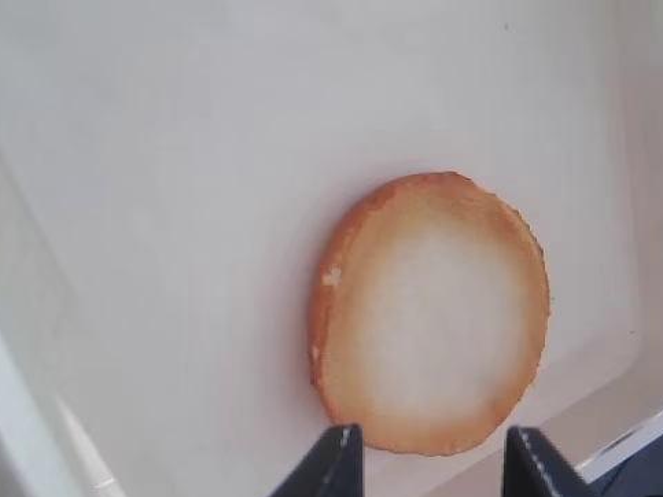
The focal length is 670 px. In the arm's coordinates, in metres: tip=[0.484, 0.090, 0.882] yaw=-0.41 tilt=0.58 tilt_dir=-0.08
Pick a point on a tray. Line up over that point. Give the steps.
Tray: at (187, 144)
Where the gripper would land: (253, 335)
Error right in the picture ≈ -0.016 m
Error up in the picture ≈ 0.057 m
Picture right, in the arm's axes = (cos(yaw), sin(yaw)) = (cos(-0.41), sin(-0.41)) = (0.917, -0.399)
Picture up, in the arm's axes = (-sin(yaw), cos(yaw)) = (0.399, 0.917)
Move = error right × picture right + error up × picture up = -0.016 × (0.917, -0.399) + 0.057 × (0.399, 0.917) = (0.008, 0.059) m
Goal = tip + move = (0.484, 0.090) + (0.008, 0.059) = (0.492, 0.149) m
Distance to move = √(0.008² + 0.059²) = 0.060 m
Lined up before the move (within 0.02 m)? 0.060 ≥ 0.02, so no
